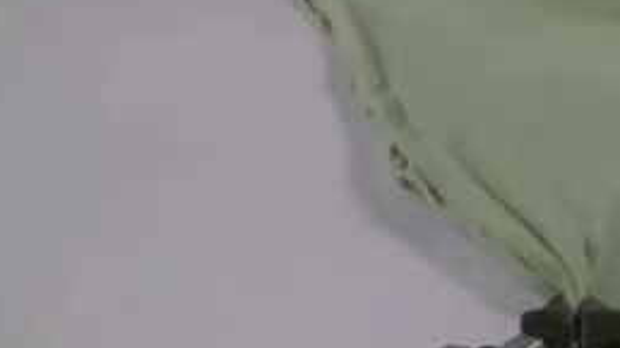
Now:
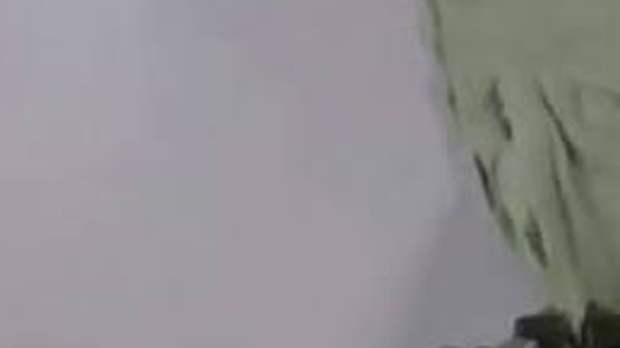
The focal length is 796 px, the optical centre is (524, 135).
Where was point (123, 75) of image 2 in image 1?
out of view
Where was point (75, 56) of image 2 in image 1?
out of view
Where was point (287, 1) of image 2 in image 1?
out of view
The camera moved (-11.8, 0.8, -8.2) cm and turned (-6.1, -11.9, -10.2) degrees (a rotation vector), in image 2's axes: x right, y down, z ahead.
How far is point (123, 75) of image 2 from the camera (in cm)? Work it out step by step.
In image 1: out of view, so can't triangulate
Estimated depth ≈ 32.9 cm
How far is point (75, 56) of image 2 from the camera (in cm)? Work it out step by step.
In image 1: out of view, so can't triangulate
Estimated depth ≈ 33.6 cm
